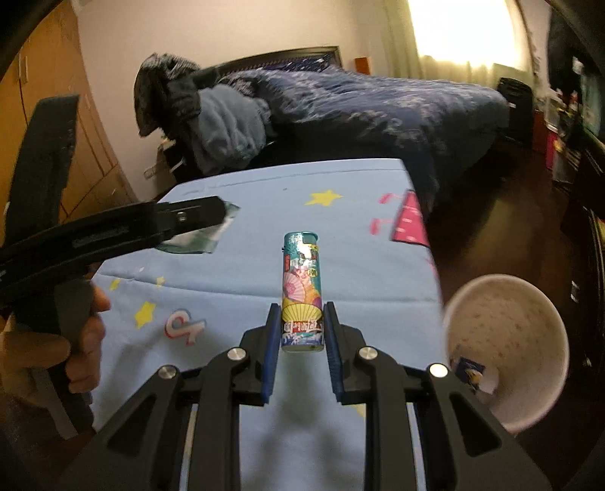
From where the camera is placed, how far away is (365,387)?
0.064 meters

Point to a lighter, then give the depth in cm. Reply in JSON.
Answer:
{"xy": [301, 292], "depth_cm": 11.7}

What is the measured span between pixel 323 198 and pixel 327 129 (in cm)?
46.6

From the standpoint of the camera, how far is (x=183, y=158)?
4.137 ft

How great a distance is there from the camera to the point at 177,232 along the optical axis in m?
0.109

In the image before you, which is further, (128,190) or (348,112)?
(128,190)

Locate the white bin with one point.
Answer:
(530, 412)

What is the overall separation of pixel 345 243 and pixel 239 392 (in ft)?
0.671

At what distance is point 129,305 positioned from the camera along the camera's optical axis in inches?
9.72

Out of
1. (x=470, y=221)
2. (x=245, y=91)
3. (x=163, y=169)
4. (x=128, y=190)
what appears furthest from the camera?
(x=163, y=169)

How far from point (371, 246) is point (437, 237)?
827 millimetres

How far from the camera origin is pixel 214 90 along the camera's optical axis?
712 millimetres

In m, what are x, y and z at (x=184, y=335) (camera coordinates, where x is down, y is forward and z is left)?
(0.083, 0.198, 0.117)

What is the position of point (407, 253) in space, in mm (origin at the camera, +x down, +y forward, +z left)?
(2, 217, -104)

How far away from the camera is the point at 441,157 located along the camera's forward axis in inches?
22.05

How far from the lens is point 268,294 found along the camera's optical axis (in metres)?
0.217

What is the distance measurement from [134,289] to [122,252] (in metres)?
0.261

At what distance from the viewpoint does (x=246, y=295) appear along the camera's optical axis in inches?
8.71

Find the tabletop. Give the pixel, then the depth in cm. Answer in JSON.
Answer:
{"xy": [341, 241], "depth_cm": 25.0}

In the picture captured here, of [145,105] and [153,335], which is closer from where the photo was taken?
[153,335]
